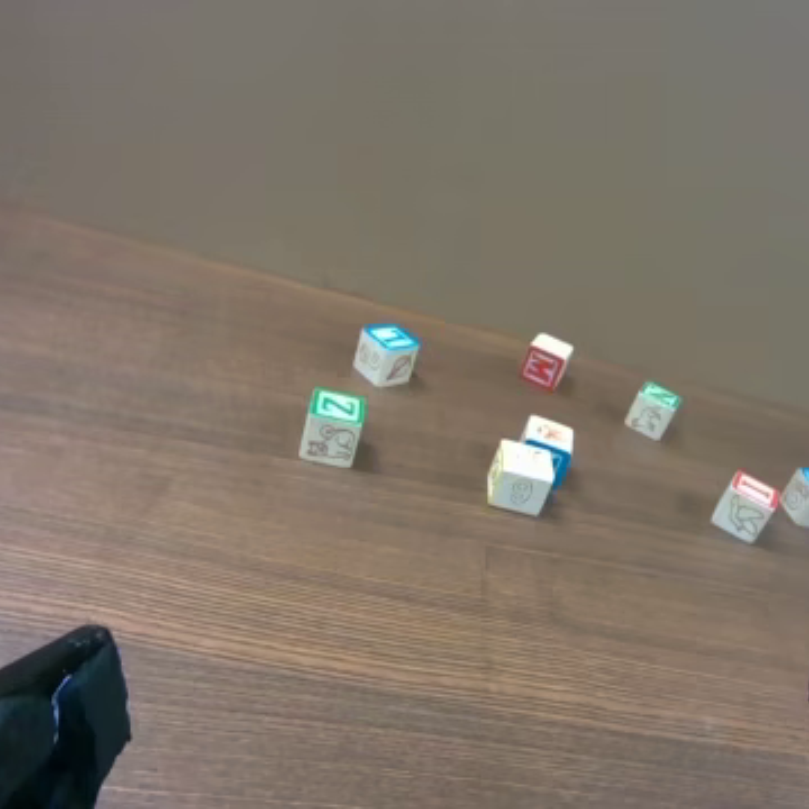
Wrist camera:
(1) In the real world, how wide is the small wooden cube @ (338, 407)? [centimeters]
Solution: 3.0 cm
